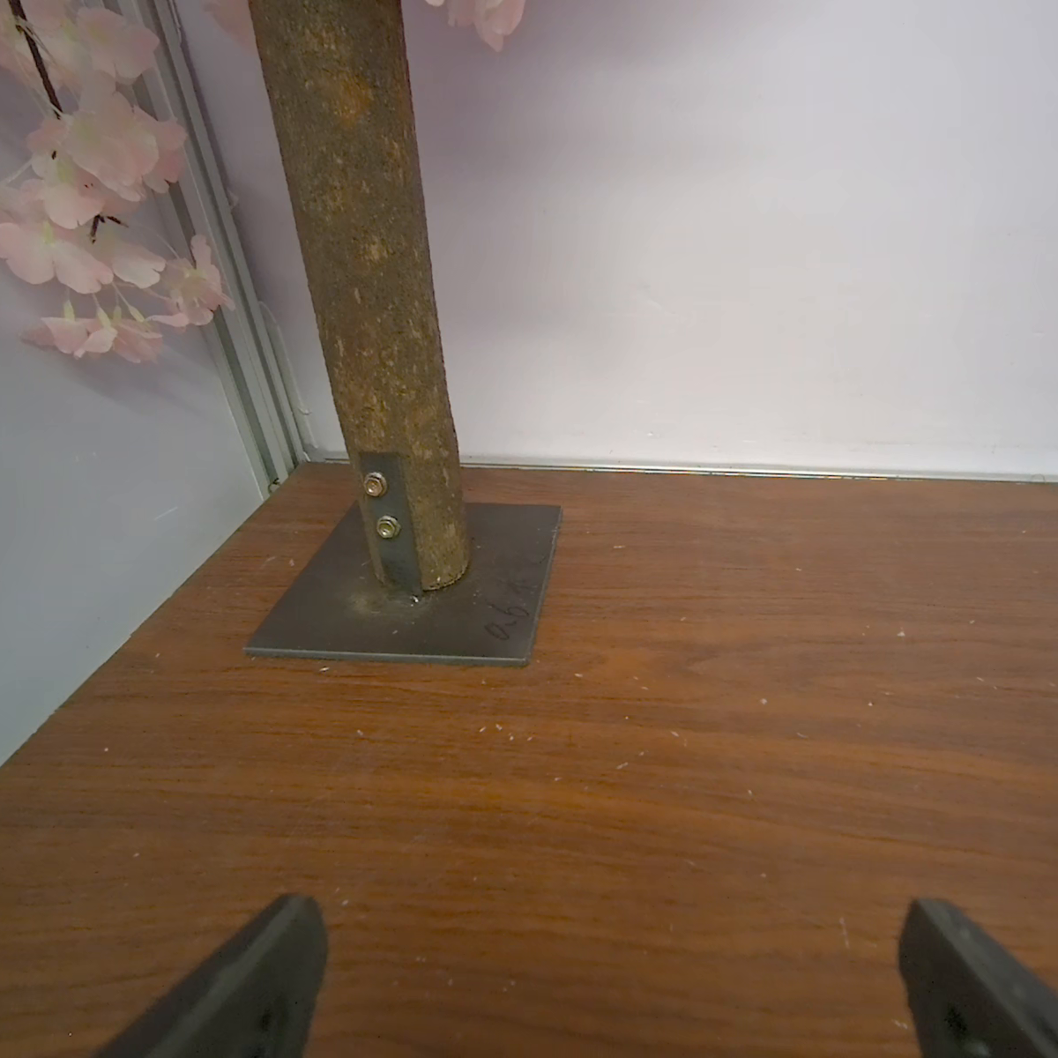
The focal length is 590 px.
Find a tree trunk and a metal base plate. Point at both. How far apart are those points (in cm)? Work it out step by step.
Tree trunk: pixel (335, 60), depth ≈ 20.1 cm
Metal base plate: pixel (340, 614), depth ≈ 31.3 cm
Gap in the image plane ≈ 19.1 cm
Depth gap = 31.3 - 20.1 = 11.2 cm
Straight-line distance = √(gap in the image plane² + depth gap²) = √(19.1² + 11.2²) = 22.1 cm
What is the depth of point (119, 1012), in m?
0.176
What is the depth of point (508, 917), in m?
0.196
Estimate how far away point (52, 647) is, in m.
0.322
